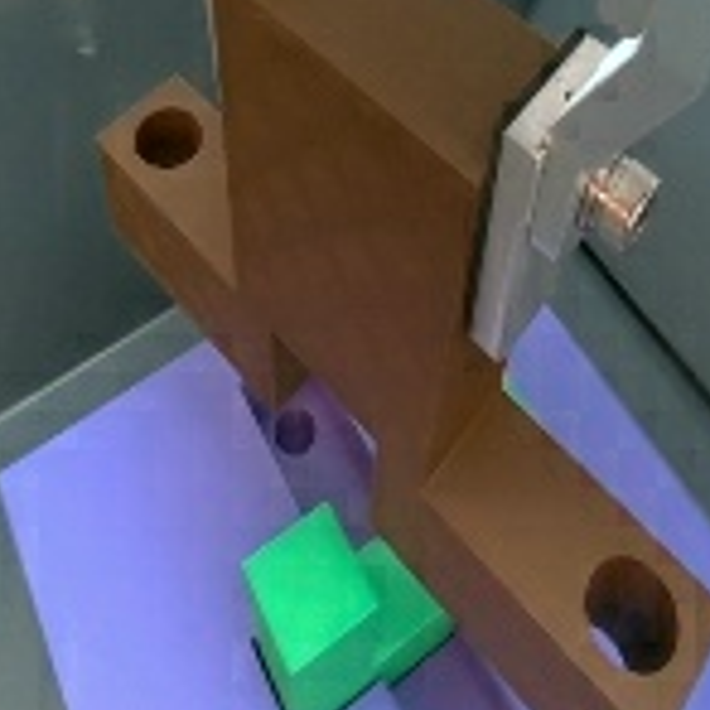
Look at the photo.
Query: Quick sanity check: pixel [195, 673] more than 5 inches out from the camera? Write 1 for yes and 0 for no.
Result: 1
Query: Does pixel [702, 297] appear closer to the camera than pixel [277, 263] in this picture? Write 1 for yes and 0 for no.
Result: 0
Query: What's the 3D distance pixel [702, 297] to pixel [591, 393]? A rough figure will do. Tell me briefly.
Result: roughly 4 inches
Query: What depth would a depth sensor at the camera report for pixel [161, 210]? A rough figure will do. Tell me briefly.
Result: 8 inches or so.
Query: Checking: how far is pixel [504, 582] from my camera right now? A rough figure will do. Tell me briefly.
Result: About 6 inches from the camera.
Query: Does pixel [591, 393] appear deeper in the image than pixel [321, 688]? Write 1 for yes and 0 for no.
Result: 1
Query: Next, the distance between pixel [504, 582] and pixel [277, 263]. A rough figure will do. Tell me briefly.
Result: roughly 3 inches
